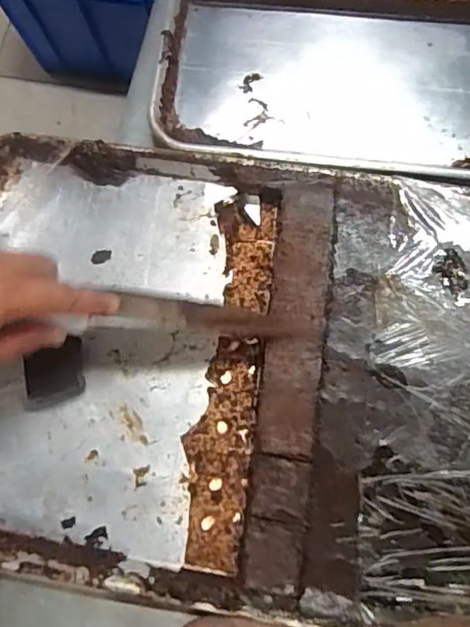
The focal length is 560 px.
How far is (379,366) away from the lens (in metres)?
0.437

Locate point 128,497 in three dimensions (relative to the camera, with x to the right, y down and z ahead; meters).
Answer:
(-0.079, 0.131, 0.461)

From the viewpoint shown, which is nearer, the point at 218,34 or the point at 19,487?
the point at 19,487

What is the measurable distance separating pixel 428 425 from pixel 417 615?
0.385ft

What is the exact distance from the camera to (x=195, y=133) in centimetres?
47.8

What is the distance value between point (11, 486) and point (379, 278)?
32.4 centimetres

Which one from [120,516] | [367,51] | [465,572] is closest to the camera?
[465,572]

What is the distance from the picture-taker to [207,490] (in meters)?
0.458

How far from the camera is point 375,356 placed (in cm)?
43.8

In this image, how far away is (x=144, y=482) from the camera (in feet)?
1.513

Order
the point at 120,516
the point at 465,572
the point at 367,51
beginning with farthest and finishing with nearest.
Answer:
1. the point at 367,51
2. the point at 120,516
3. the point at 465,572

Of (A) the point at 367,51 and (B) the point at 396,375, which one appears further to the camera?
(A) the point at 367,51

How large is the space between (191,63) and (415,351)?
1.094 feet

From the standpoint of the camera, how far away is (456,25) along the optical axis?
0.505m

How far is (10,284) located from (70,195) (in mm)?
171

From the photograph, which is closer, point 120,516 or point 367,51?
point 120,516

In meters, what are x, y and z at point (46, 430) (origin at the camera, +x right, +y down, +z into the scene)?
(-0.146, 0.084, 0.470)

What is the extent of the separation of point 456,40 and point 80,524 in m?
0.533

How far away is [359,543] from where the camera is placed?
41.6cm

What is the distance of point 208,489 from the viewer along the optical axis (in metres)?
0.458

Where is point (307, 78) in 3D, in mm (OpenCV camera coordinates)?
(70, -227, 504)

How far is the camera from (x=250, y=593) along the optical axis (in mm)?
417

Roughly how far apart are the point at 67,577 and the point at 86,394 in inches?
4.81
